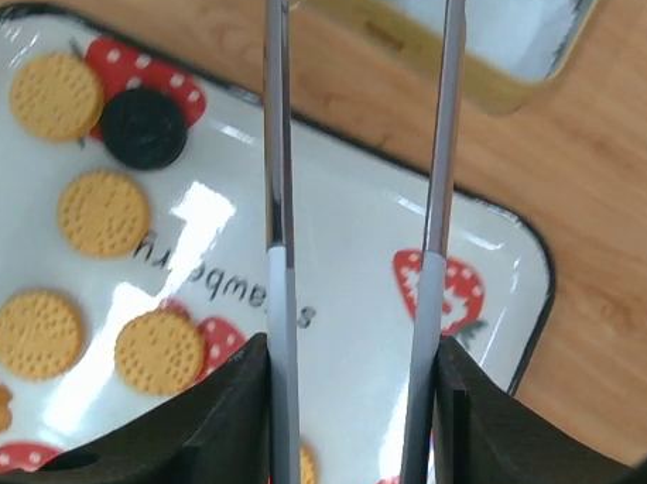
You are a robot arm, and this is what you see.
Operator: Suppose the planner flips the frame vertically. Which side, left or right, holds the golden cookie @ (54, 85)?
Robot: left
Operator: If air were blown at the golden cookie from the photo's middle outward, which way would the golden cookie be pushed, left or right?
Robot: left
